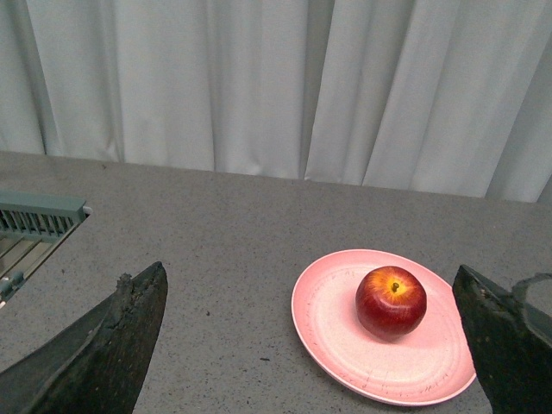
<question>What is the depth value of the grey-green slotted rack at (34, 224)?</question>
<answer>It's about 0.638 metres away.</answer>
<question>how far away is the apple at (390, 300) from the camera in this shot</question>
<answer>The apple at (390, 300) sits about 0.382 metres away.</answer>
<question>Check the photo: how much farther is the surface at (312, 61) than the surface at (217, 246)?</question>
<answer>The surface at (312, 61) sits 0.085 metres further back.</answer>
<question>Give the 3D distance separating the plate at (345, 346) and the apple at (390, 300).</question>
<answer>My estimate is 0.077 metres.</answer>
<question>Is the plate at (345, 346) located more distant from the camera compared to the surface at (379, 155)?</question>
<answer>no</answer>
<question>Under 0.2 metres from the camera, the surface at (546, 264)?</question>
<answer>no</answer>
